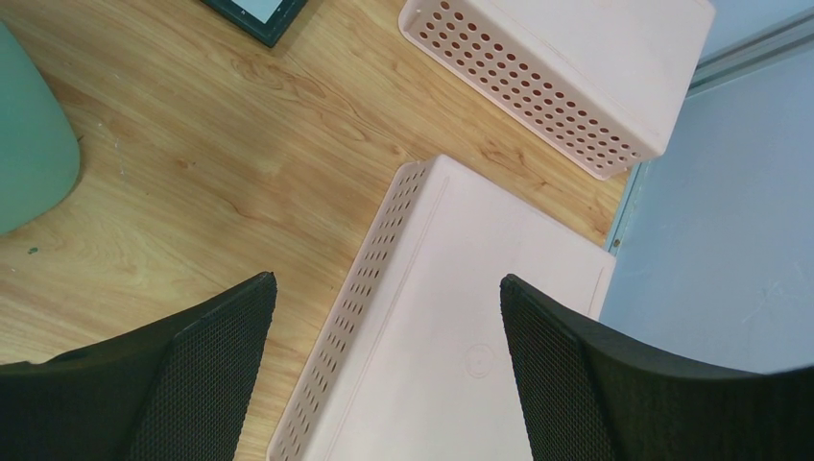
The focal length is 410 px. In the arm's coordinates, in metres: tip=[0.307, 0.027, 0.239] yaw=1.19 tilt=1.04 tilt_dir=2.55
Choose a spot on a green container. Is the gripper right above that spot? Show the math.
Green container: pixel (43, 168)
Going straight down, the gripper lands at: (308, 283)
Offset right in the image ≈ -0.174 m
Offset up in the image ≈ 0.071 m
Image right, in the arm's axes = (cos(yaw), sin(yaw)) = (cos(1.19), sin(1.19)) = (0.372, 0.928)
Image up, in the arm's axes = (-sin(yaw), cos(yaw)) = (-0.928, 0.372)
Move = offset right × image right + offset up × image up = -0.174 × (0.372, 0.928) + 0.071 × (-0.928, 0.372) = (-0.131, -0.135) m
Goal = tip + move = (0.307, 0.027) + (-0.131, -0.135) = (0.176, -0.108) m
Length of the move = √((-0.131)² + (-0.135)²) = 0.188 m
Lined up (within 0.02 m)? 0.188 ≥ 0.02, so no
